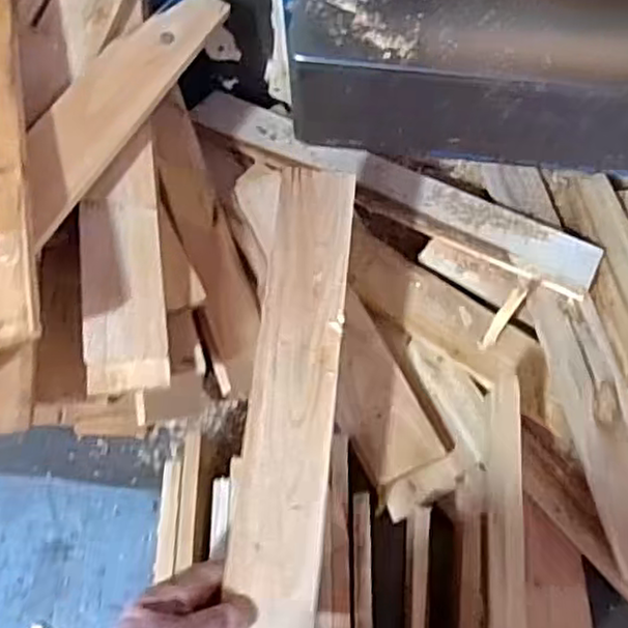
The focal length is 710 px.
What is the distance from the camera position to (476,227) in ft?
2.47

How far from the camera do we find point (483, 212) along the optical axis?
0.76 metres

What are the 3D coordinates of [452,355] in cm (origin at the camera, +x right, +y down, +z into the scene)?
(14.1, 3.8, 70.1)

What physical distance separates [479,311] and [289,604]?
33.4 cm

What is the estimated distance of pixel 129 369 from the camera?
0.62 metres

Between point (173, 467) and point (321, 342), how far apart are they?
0.18 m

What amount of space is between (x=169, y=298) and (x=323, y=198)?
0.17 metres

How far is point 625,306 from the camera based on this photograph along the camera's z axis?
70.3cm

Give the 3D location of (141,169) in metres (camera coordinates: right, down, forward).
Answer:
(-0.160, -0.141, 0.672)

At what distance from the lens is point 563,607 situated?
636 millimetres

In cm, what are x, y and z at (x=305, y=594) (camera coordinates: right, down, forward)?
(-0.3, 19.9, 53.4)

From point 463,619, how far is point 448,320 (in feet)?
0.89

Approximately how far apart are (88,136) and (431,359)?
38.8 centimetres

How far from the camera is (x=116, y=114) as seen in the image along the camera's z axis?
656 mm

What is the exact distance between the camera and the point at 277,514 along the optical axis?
55.0cm

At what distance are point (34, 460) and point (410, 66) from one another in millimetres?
517

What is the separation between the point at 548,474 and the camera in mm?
659

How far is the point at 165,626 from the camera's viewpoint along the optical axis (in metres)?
0.48
